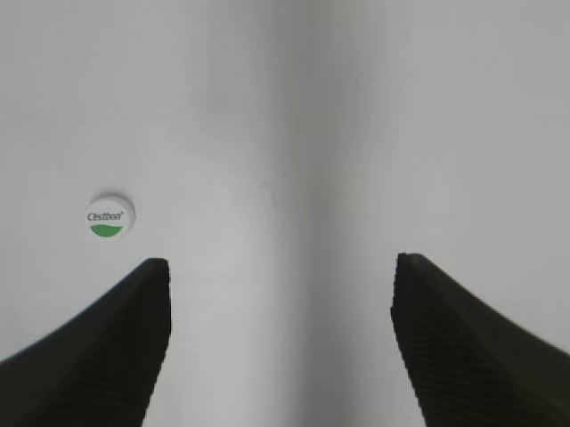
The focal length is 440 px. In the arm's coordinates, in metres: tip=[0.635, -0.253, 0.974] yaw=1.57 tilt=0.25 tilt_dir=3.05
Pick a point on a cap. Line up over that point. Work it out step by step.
Cap: pixel (110, 216)
Going straight down, the gripper lands at: (271, 186)
Gap right in the picture ≈ -0.109 m
Gap up in the picture ≈ -0.020 m
Picture right, in the arm's axes = (cos(yaw), sin(yaw)) = (cos(1.57), sin(1.57)) = (0.001, 1.000)
Picture up, in the arm's axes = (-sin(yaw), cos(yaw)) = (-1.000, 0.001)
Move = gap right · picture right + gap up · picture up = -0.109 · (0.001, 1.000) + (-0.020) · (-1.000, 0.001) = (0.020, -0.109) m
New position = tip + move = (0.635, -0.253) + (0.020, -0.109) = (0.655, -0.362) m
Distance to move = √(0.020² + (-0.109)²) = 0.111 m
Lined up before moving (within 0.02 m)? 0.111 ≥ 0.02, so no
